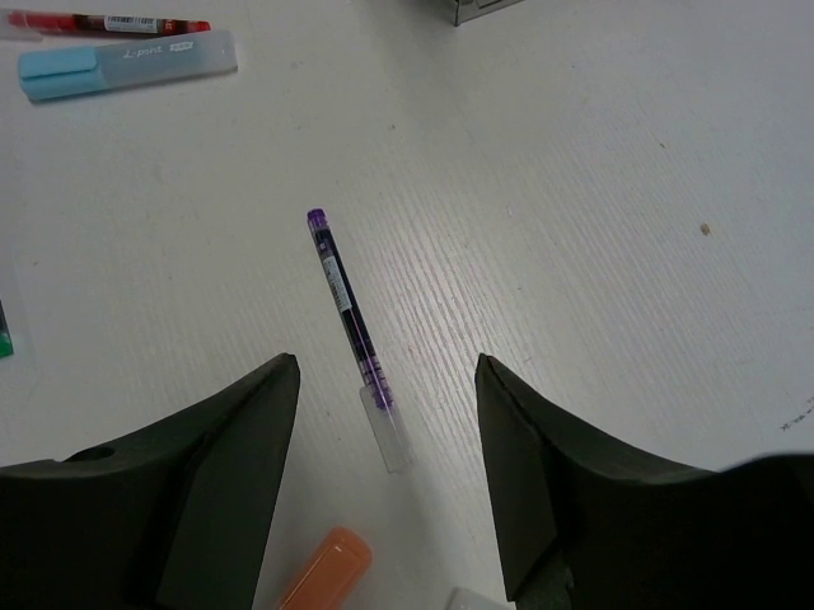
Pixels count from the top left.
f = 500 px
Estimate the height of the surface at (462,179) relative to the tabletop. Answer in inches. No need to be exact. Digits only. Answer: 0
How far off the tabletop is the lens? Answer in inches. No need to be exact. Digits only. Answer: 10
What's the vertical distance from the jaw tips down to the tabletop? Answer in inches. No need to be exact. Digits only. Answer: 4
